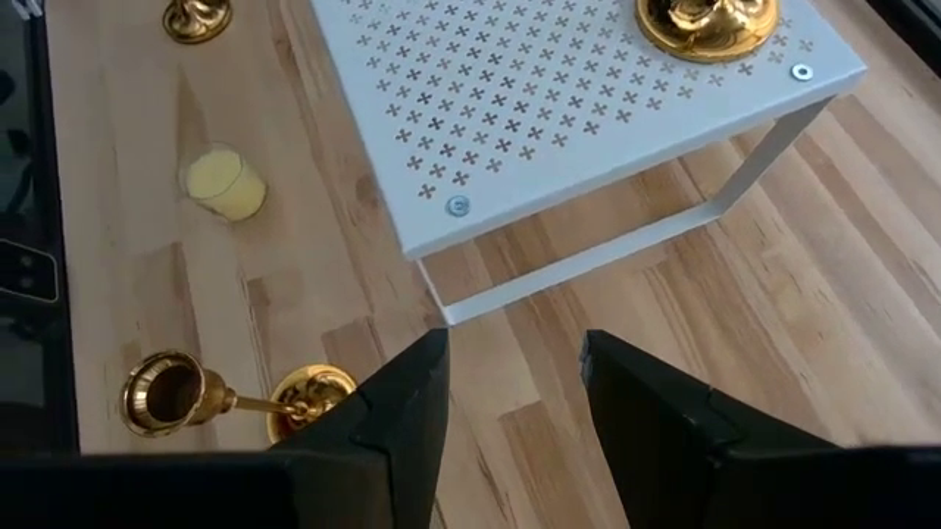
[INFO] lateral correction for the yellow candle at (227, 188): left
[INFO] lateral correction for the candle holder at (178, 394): left
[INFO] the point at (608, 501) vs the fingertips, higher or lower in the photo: lower
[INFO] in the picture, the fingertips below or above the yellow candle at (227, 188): below
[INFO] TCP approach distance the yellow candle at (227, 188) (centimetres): 25.5
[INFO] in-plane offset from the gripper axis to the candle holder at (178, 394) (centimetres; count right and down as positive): [-13.2, 6.1]
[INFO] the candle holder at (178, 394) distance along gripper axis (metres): 0.066
